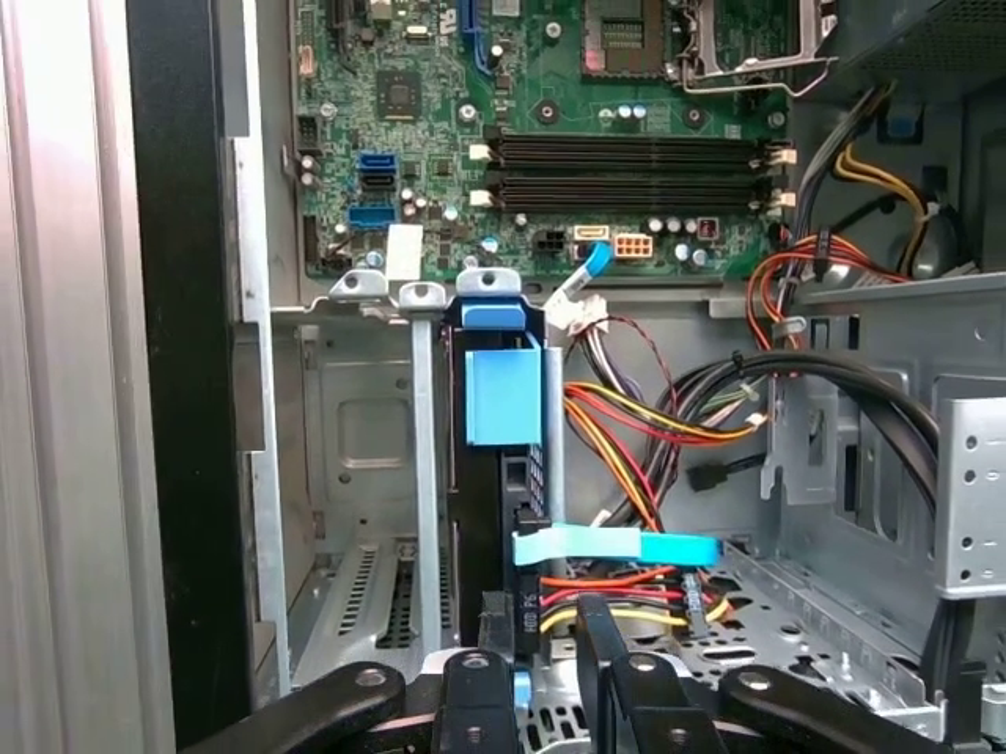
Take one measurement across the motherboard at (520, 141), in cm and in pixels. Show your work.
Actual size ≈ 23.4 cm
Endpoints: (297, 141), (783, 141)
Apparent size = 783 - 297 = 486 px
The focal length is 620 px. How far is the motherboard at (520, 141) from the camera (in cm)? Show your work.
Distance = focal length · actual size / apparent size = 620 · 23.4 / 486 = 29.9 cm
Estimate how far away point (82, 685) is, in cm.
31.8
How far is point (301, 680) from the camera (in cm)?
18.3
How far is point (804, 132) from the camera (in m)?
0.325
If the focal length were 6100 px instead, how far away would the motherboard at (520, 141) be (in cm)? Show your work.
Distance = focal length · actual size / apparent size = 6100 · 23.4 / 486 = 293.7 cm
